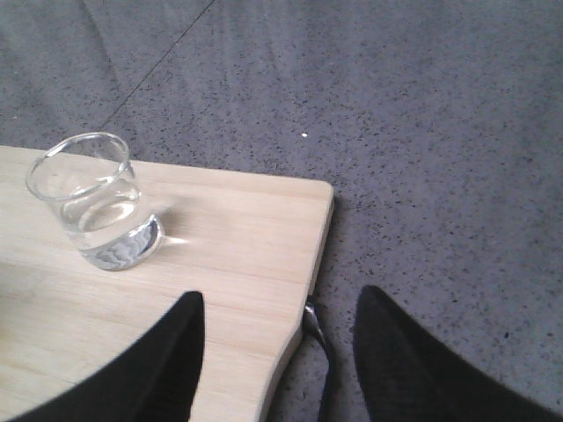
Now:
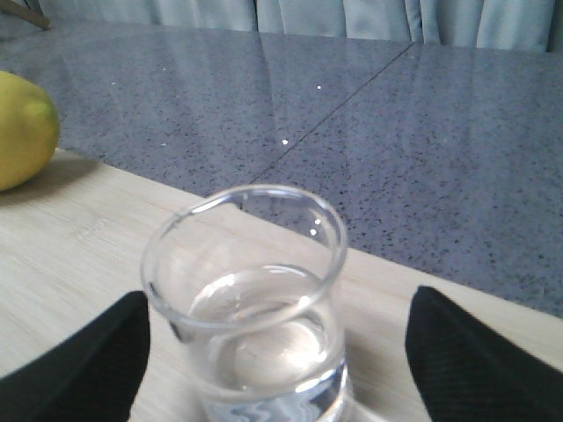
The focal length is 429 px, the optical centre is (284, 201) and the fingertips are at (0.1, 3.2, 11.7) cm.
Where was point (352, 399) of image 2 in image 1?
[163, 235]
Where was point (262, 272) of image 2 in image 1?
[96, 182]
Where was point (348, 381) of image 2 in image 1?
[162, 228]
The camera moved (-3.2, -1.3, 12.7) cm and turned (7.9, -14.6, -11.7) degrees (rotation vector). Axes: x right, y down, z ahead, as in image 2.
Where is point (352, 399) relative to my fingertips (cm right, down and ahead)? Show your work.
Match in image 1: (163, 235)
Lens distortion: small
Corrected for the turn = (163, 235) rotated by (-7.9, 14.6, 11.7) degrees = (264, 279)
Disparity in y = 279 - 399 = -120 px
Pixels from centre = 279 - 201 = 78 px
Depth = (focal length × move down - pixels from centre × move ahead) / disparity = (429 × (-1.3) - 78 × 12.7) / (-120) = (-557.7 - 990.6) / (-120) = -1548.3 / (-120) = 12.9 cm
Right of the camera = (x - centre x) × depth / focal length = (352 - 284) × 12.9 / 429 = 2.0 cm
Down from the camera = (y - centre y) × depth / focal length = (399 - 201) × 12.9 / 429 = 6.0 cm
From the fingertips = (right, down, depth) - fingertips = (2.0, 6.0, 12.9) - (0.1, 3.2, 11.7) = (1.9, 2.8, 1.2) cm
Would closing now pinch that exact spot? no
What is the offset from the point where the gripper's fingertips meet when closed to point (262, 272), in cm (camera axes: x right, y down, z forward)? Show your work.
Match in image 1: (96, 182)
Lens distortion: small
Corrected for the turn = (96, 182) rotated by (-7.9, 14.6, 11.7) degrees = (216, 216)
Disparity in y = 216 - 272 = -56 px
Pixels from centre = 216 - 201 = 15 px
Depth = (focal length × move down - pixels from centre × move ahead) / disparity = (429 × (-1.3) - 15 × 12.7) / (-56) = (-557.7 - 190.5) / (-56) = -748.2 / (-56) = 13.4 cm
Right of the camera = (x - centre x) × depth / focal length = (262 - 284) × 13.4 / 429 = -0.7 cm
Down from the camera = (y - centre y) × depth / focal length = (272 - 201) × 13.4 / 429 = 2.2 cm
From the fingertips = (right, down, depth) - fingertips = (-0.7, 2.2, 13.4) - (0.1, 3.2, 11.7) = (-0.8, -1.0, 1.7) cm
Would closing now pinch that exact spot? no
